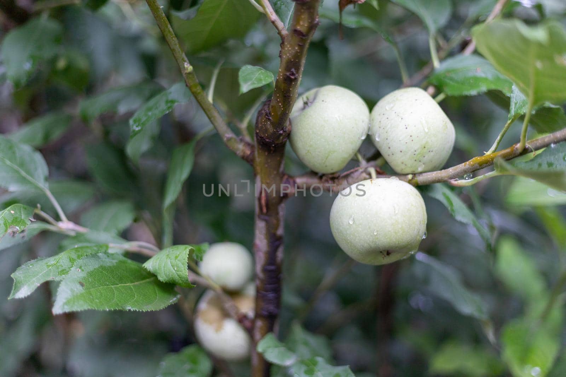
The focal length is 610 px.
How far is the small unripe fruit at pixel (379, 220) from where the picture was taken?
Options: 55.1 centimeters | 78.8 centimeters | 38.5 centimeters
38.5 centimeters
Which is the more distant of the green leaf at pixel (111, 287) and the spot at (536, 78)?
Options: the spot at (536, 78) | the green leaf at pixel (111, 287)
the green leaf at pixel (111, 287)
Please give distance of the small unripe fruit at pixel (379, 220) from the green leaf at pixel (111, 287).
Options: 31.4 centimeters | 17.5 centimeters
17.5 centimeters
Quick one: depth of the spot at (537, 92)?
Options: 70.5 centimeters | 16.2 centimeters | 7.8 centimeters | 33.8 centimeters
33.8 centimeters
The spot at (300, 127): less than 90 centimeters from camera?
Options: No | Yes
Yes
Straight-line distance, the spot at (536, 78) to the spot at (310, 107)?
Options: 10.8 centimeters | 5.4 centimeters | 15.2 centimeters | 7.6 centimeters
15.2 centimeters
